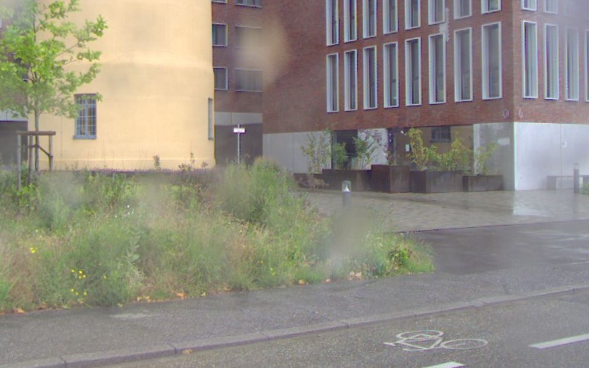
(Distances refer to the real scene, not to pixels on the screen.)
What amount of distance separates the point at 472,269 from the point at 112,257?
518 cm

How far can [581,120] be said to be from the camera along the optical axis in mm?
32055

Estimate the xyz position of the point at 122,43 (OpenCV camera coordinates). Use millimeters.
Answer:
(-7329, -5760, 28638)

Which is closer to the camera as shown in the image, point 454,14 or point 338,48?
point 454,14

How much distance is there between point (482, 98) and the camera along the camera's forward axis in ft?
98.7

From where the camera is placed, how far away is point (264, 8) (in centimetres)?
4131

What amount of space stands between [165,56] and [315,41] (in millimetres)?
10833

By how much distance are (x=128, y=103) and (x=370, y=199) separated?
56.9 ft

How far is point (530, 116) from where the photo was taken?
29.9 m

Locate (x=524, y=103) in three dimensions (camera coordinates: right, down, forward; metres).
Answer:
(8.97, -3.14, 29.76)

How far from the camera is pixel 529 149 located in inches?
1183

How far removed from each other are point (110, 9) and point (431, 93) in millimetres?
14590

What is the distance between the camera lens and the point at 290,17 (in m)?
39.4

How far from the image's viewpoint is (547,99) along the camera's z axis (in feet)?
100

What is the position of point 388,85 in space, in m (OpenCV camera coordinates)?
(4.37, -4.58, 34.61)

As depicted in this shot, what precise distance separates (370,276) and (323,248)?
28.4 inches

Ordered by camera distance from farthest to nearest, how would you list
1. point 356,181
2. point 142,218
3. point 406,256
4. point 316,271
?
point 356,181, point 406,256, point 316,271, point 142,218

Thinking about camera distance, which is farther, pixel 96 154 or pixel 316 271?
pixel 96 154

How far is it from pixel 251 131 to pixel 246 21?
418 inches

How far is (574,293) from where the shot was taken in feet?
30.3

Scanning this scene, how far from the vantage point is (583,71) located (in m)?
32.5

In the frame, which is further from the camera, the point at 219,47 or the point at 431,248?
the point at 219,47

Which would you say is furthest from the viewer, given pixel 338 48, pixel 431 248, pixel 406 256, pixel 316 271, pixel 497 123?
pixel 338 48
